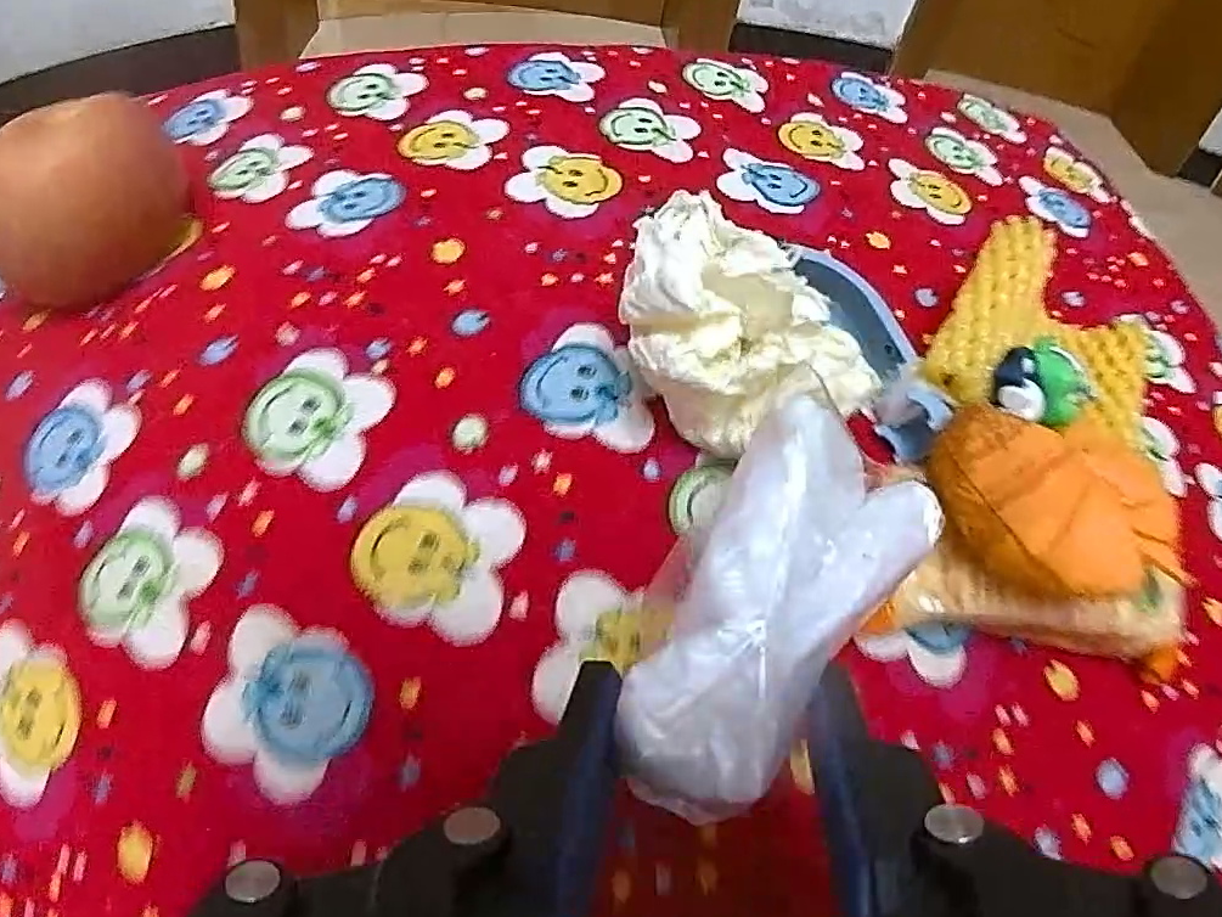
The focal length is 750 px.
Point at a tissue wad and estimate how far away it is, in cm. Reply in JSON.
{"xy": [733, 328], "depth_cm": 15.8}
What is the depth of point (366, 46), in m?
1.188
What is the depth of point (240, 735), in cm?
12.4
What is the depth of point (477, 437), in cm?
17.3
